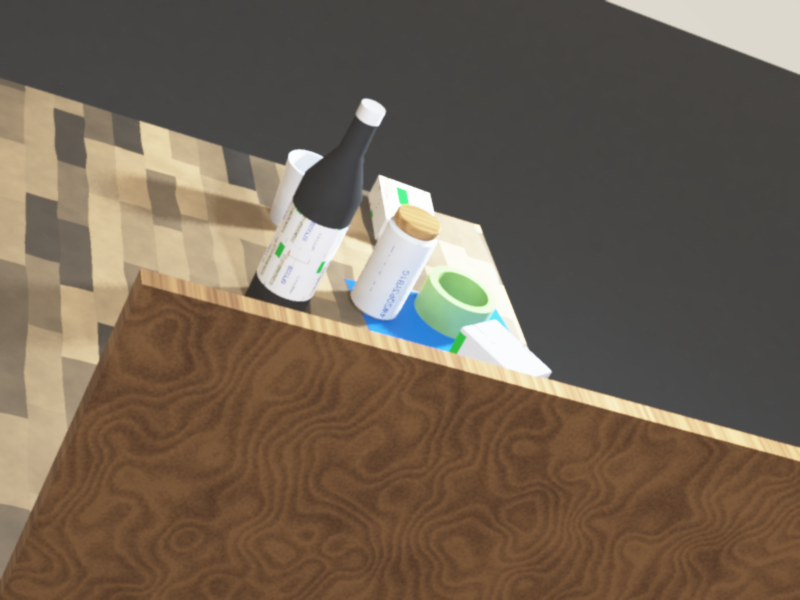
Prompt: Point x=483, y=312 and point x=395, y=489: which one is nearer to the camera?
[A] point x=395, y=489
[B] point x=483, y=312
Response: [A] point x=395, y=489

Prompt: how far is it point x=505, y=60 to the jar seen at x=396, y=262
[A] 1.87 m
[B] 3.91 m
Response: [B] 3.91 m

Prompt: Length of the straight line joining point x=483, y=312 and the bottle seen at x=316, y=218?
[A] 0.57 m
[B] 0.19 m
[C] 0.33 m
Response: [C] 0.33 m

